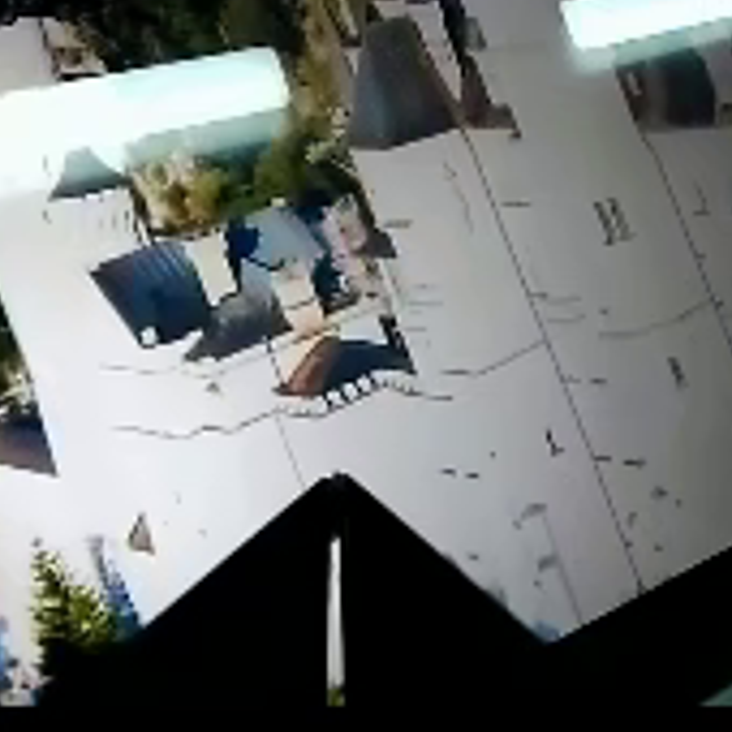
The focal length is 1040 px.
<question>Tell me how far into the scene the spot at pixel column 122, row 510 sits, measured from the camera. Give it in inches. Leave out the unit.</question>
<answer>15.3</answer>
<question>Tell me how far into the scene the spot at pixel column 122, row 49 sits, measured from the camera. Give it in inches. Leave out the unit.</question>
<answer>16.5</answer>
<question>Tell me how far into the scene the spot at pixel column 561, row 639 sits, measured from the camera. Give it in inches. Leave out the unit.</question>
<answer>18.2</answer>
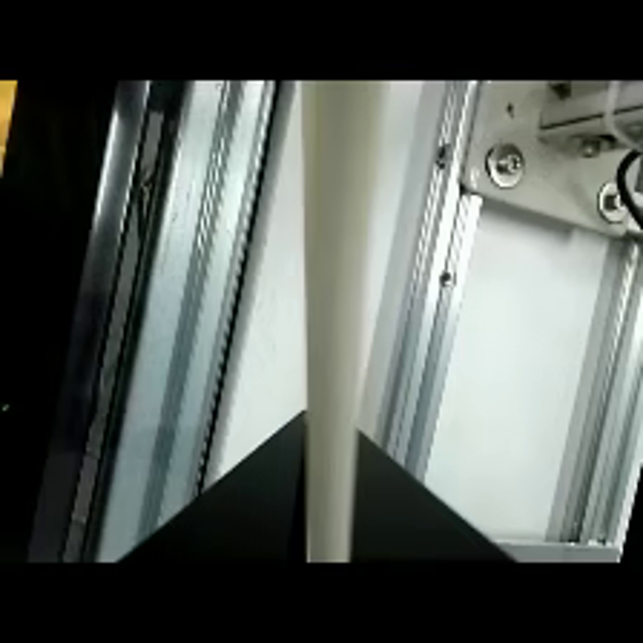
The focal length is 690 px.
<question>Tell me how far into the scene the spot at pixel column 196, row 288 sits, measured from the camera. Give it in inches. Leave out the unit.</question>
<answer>10.7</answer>
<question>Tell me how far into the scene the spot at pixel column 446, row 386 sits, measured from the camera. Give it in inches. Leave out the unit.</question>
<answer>13.2</answer>
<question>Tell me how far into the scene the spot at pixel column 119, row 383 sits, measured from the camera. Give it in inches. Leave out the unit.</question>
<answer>10.5</answer>
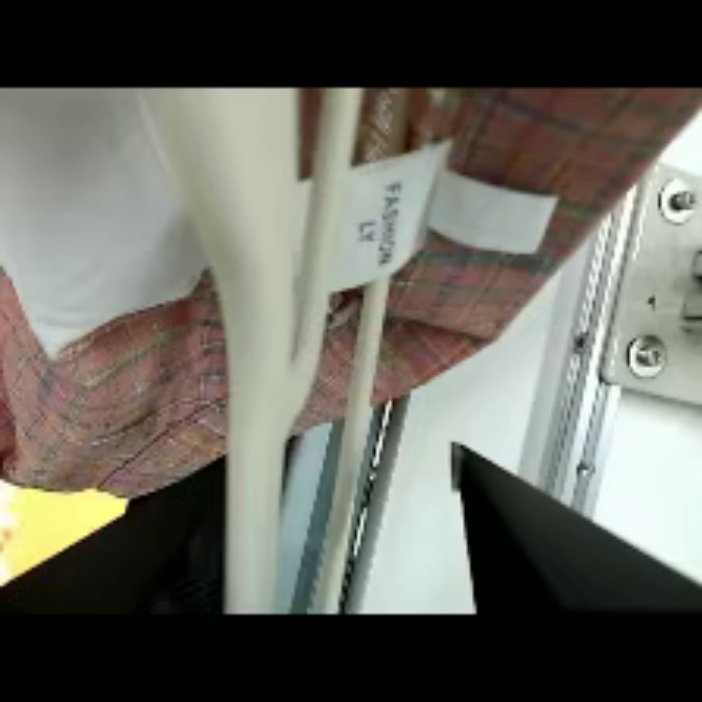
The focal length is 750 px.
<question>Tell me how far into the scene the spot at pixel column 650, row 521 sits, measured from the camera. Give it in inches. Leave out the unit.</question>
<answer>14.2</answer>
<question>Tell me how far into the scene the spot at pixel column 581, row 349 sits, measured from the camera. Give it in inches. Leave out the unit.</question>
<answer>13.3</answer>
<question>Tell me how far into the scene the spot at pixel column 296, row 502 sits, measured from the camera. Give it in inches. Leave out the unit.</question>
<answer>11.8</answer>
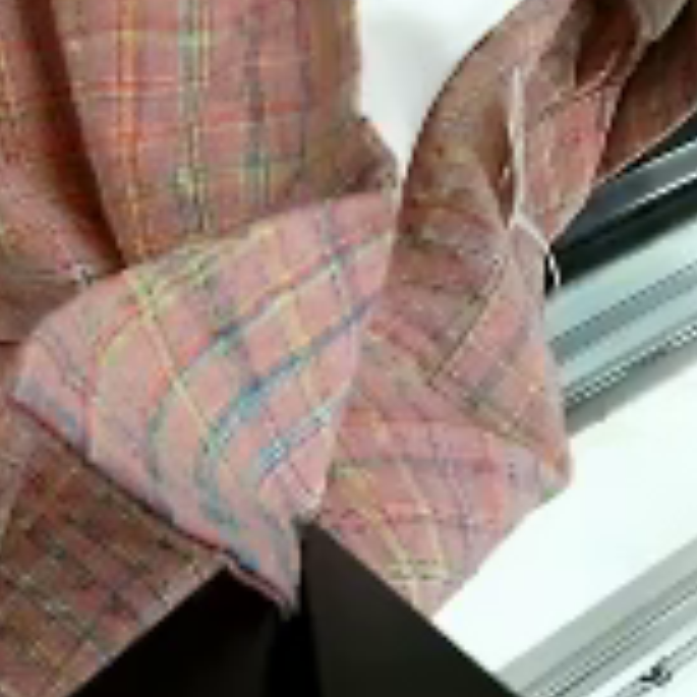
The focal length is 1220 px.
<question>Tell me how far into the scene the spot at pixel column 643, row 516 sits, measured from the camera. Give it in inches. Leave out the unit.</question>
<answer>15.6</answer>
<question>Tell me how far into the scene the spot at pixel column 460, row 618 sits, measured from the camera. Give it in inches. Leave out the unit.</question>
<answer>14.3</answer>
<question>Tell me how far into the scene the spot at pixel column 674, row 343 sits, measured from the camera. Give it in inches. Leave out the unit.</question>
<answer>15.8</answer>
